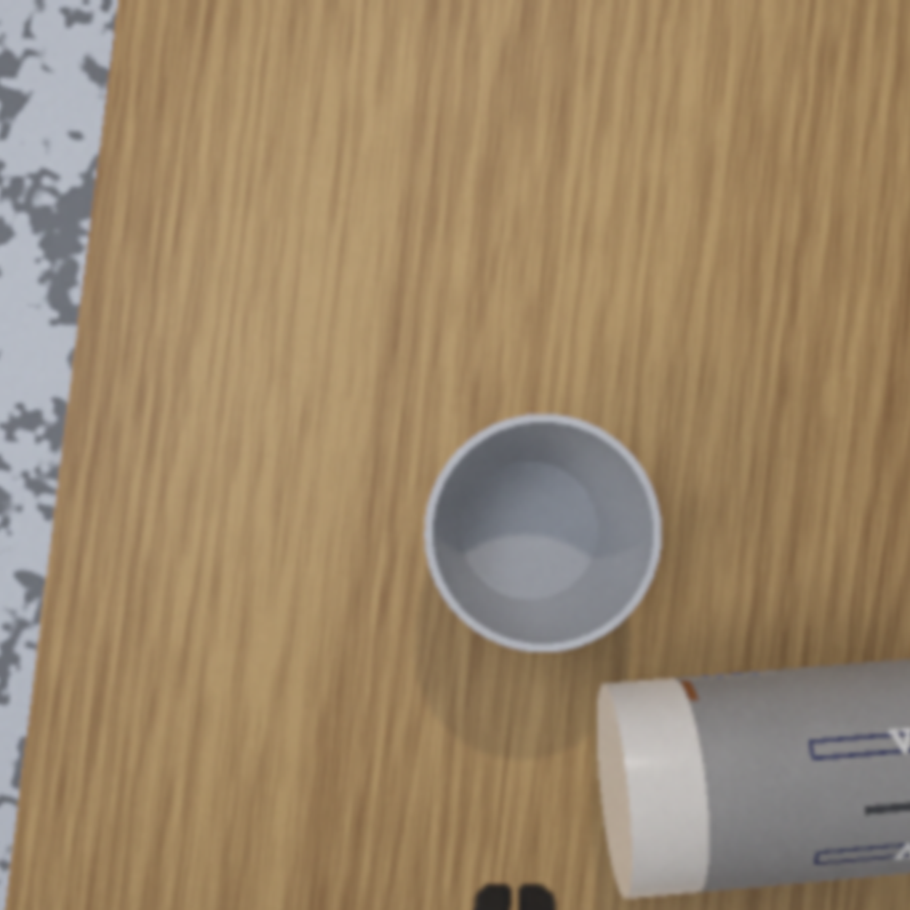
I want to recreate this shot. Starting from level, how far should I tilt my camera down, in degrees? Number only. 87
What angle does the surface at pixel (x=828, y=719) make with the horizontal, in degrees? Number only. 40
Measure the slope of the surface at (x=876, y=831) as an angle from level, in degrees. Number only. 21
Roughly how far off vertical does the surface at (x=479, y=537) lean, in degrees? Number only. 90
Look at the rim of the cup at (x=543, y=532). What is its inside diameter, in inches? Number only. 1.7
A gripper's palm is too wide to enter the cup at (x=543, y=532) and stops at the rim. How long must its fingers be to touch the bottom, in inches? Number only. 1.3
